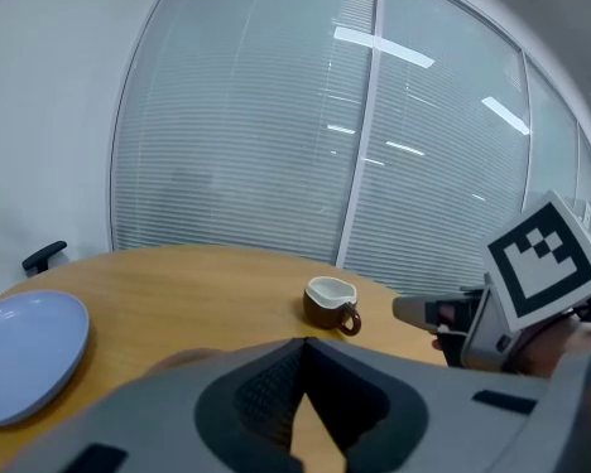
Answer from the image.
Compute the depth of point (260,323) in camera coordinates.
[A] 48.8cm [B] 29.7cm [C] 18.1cm
B
Kindly provide the distance between point (375,160) and point (250,327).
[A] 31.5cm [B] 67.3cm
B
Tell me whether point (375,160) is closer to the camera than point (250,327).
[A] No [B] Yes
A
Which one is deeper in the image, point (254,389) or point (462,237)?
[A] point (462,237) [B] point (254,389)
A
Need depth of point (433,379) from the camera.
[A] 9.7cm [B] 13.8cm [C] 4.8cm [D] 6.9cm
C
depth from camera for point (384,389)
[A] 4.9cm [B] 10.7cm [C] 2.3cm [D] 1.1cm
A
How far is point (384,389) away from point (254,389)?
[A] 4.7cm [B] 7.8cm [C] 2.9cm
A
